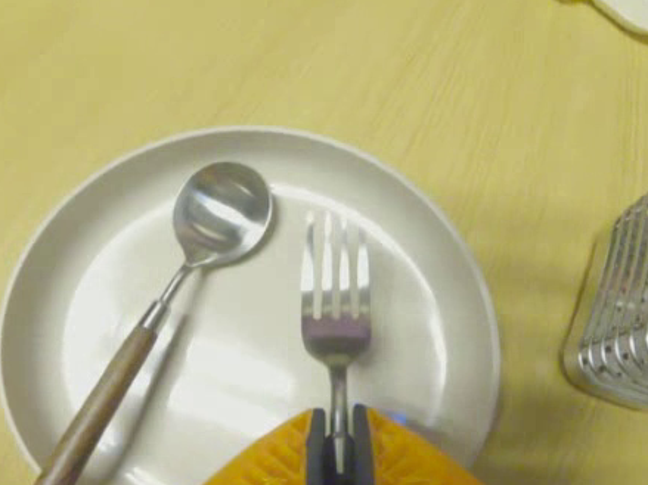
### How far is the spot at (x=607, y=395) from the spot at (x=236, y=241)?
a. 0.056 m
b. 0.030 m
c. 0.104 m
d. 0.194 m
d. 0.194 m

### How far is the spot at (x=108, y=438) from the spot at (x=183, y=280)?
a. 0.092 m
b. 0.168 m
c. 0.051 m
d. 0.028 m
a. 0.092 m

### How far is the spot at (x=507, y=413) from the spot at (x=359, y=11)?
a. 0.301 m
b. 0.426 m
a. 0.301 m

